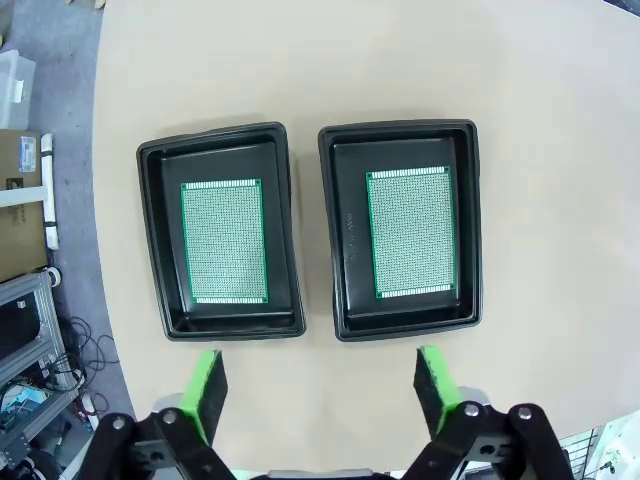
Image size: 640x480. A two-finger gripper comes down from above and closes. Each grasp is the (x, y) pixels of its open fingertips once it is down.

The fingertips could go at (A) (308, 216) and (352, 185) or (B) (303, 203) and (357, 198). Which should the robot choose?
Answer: B

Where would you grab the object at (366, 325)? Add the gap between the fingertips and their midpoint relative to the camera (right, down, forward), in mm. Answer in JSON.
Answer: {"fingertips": [[449, 226], [482, 223]], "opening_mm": 34, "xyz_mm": [136, -18, 319]}

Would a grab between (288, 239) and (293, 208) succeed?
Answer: No

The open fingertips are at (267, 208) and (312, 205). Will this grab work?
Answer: Yes

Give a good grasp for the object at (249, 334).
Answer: [[275, 226], [306, 222]]

